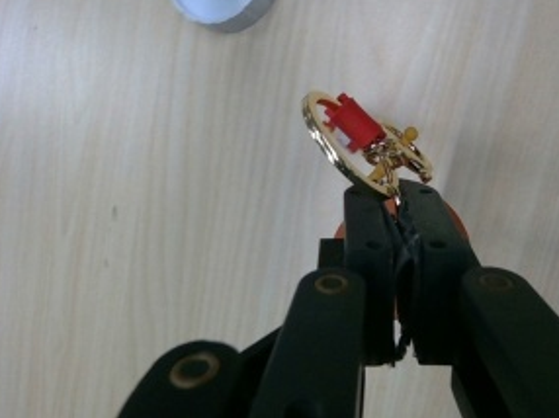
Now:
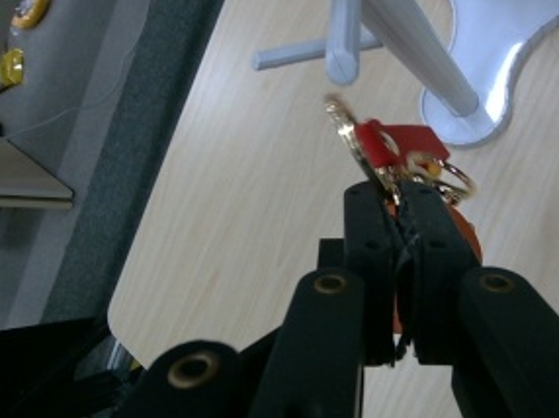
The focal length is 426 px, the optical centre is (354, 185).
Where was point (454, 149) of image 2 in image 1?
[224, 31]
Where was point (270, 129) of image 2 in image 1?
[13, 66]
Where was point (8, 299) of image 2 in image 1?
out of view
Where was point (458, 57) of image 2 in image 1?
out of view
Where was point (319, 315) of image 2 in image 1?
on the gripper
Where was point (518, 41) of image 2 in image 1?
out of view
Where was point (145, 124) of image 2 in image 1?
out of view
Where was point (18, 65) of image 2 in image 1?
out of view
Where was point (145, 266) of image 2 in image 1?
out of view
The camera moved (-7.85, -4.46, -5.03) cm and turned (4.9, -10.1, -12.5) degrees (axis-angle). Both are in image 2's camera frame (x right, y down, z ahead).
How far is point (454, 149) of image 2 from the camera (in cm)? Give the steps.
In image 1: (224, 31)
Lens distortion: small
With the camera's turn undone = (224, 31) rotated by (-4.9, 10.1, 12.5) degrees = (335, 60)
Parallax in x = 335 - 454 = -119 px
Pixels from centre = 335 - 354 = -19 px
Depth = (focal length · move right - pixels from centre · move ahead) / parallax = (426 · (-7.85) - (-19) · (-5.03)) / (-119) = (-3344.1 - 95.57) / (-119) = -3439.67 / (-119) = 28.9 cm
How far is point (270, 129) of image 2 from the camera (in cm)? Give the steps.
In image 1: (13, 66)
Lens distortion: small
With the camera's turn undone = (13, 66) rotated by (-4.9, 10.1, 12.5) degrees = (152, 61)
Parallax in x = 152 - 270 = -118 px
Pixels from centre = 152 - 354 = -202 px
Depth = (focal length · move right - pixels from centre · move ahead) / parallax = (426 · (-7.85) - (-202) · (-5.03)) / (-118) = (-3344.1 - 1016.06) / (-118) = -4360.16 / (-118) = 37.0 cm
